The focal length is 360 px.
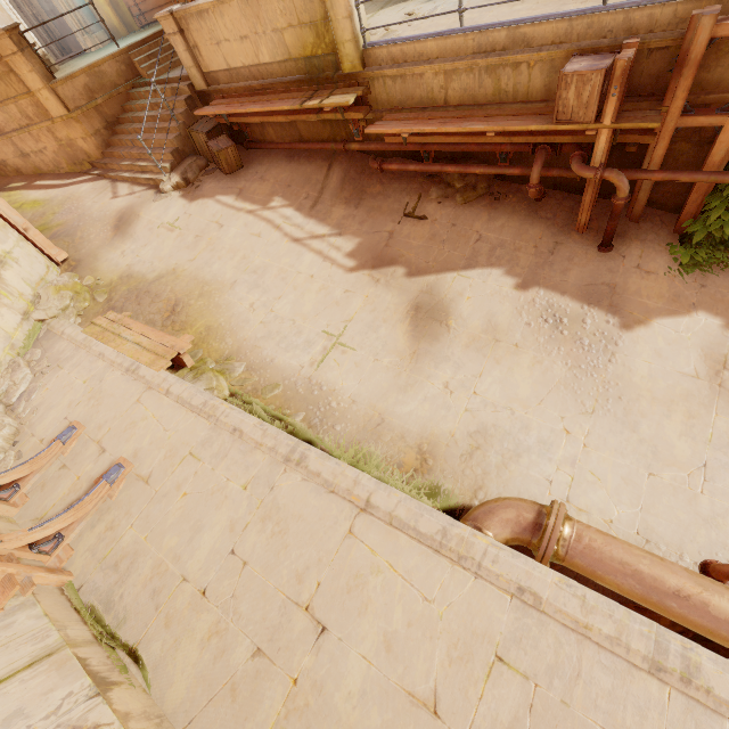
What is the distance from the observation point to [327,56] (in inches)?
284

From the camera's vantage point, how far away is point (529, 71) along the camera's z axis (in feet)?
18.8

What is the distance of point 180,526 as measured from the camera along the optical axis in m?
4.34

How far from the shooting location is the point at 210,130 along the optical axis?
9289 mm

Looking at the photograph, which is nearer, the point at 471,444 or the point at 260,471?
the point at 260,471

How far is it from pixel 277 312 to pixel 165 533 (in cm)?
427

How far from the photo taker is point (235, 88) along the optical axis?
8.77m

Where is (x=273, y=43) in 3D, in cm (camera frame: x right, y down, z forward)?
(-188, -666, 757)

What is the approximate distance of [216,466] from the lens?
185 inches

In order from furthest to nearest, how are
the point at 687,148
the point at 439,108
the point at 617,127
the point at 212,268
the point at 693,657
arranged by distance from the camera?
the point at 212,268
the point at 439,108
the point at 687,148
the point at 617,127
the point at 693,657

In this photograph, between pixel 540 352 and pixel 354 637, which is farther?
pixel 540 352

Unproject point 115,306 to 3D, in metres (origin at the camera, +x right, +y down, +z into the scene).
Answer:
(-5.36, -1.24, 7.85)

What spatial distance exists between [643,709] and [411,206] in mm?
7897

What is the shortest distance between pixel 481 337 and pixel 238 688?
5.47 meters

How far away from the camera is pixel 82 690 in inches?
122

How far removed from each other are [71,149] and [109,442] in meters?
11.0

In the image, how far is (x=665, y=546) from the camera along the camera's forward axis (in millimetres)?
4395

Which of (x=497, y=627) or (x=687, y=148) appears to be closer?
(x=497, y=627)

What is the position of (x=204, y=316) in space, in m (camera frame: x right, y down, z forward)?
(-3.23, -0.98, 7.37)

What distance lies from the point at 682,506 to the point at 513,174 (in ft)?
19.2

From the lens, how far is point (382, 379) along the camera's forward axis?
6.13 metres

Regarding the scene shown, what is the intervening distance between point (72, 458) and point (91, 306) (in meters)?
4.15

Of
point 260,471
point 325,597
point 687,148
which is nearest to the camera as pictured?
point 325,597
